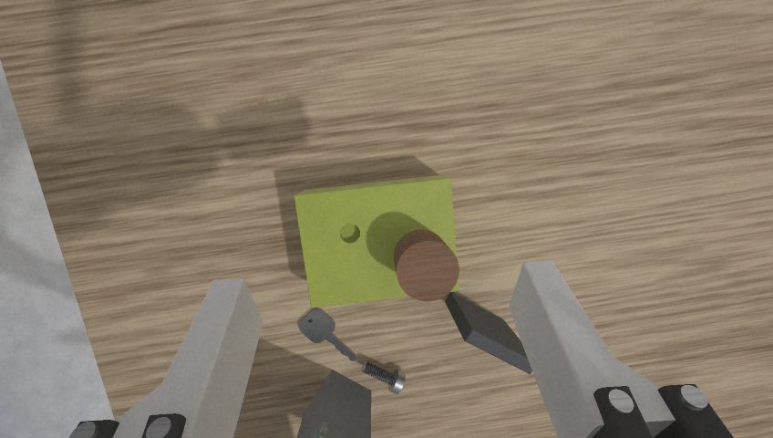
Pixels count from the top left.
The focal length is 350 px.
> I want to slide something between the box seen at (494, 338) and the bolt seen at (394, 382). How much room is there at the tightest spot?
Roughly 7.2 cm.
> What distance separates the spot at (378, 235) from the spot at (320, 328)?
Roughly 11.1 cm.
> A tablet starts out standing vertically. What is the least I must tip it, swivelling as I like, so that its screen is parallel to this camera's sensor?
Roughly 80 degrees.
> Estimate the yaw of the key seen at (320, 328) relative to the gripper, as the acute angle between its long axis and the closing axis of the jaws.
Roughly 49 degrees.
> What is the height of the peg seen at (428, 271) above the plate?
Roughly 3.6 cm.
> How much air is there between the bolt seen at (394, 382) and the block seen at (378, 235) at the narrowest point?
Roughly 6.8 cm.
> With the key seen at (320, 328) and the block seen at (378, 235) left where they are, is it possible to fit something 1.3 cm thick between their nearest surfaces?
Yes.
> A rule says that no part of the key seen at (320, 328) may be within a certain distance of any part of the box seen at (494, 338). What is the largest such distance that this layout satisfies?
Roughly 9.2 cm.
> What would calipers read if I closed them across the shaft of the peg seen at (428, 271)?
Roughly 4.0 cm.
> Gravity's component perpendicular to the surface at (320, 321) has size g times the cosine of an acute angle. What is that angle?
Roughly 0 degrees.
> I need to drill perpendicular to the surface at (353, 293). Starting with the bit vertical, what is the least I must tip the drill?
Roughly 0 degrees.
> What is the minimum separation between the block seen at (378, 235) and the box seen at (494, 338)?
Roughly 1.7 cm.
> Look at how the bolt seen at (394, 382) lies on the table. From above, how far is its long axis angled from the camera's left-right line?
Roughly 28 degrees.
